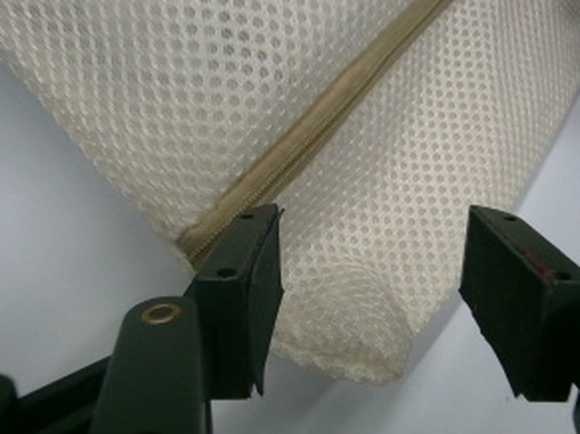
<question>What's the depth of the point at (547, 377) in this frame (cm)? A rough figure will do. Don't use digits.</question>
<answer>Seven centimetres</answer>
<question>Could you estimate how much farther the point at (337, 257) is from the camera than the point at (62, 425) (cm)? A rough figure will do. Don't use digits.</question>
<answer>Seven centimetres</answer>
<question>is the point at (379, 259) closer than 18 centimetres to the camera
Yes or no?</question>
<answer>Yes</answer>
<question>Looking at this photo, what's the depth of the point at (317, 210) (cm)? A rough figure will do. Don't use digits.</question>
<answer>Fourteen centimetres</answer>
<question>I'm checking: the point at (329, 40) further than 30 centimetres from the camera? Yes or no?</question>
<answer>No</answer>
